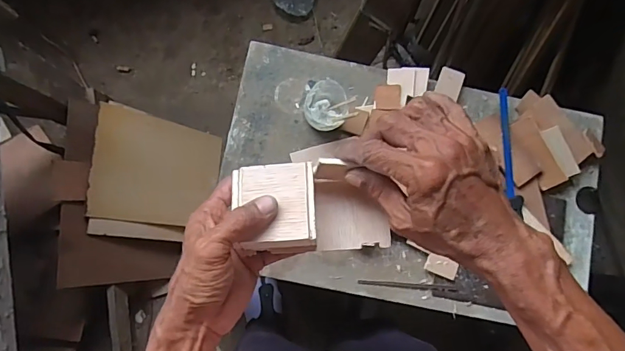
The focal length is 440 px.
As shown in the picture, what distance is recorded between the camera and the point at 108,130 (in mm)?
973

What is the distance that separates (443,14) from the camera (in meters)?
1.073

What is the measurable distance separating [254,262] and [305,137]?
318 millimetres

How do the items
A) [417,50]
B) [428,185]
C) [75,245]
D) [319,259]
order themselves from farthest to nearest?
[417,50]
[75,245]
[319,259]
[428,185]

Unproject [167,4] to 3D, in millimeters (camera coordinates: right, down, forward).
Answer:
(-418, -492, 1264)

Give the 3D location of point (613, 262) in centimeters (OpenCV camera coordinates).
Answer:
(81.5, 23.5, 119.8)

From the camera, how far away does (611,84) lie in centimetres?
105.8

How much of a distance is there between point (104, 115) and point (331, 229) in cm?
78.8

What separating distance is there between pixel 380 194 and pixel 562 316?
141 millimetres

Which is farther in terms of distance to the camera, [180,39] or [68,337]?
[180,39]

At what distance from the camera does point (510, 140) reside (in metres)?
0.664

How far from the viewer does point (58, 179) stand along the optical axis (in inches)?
35.86

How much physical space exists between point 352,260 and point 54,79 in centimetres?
70.4

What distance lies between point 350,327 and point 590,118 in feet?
2.370

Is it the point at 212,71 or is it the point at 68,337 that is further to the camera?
the point at 212,71

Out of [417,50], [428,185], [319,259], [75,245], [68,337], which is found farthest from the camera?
[417,50]

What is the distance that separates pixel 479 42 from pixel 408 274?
2.173 feet

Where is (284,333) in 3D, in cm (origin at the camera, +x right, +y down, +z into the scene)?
(-7.1, 40.2, 112.3)

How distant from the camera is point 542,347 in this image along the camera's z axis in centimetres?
29.6

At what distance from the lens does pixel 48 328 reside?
1.008 m

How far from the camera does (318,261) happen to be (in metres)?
0.645

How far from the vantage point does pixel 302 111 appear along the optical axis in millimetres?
671

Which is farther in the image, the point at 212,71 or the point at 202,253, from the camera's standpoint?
the point at 212,71
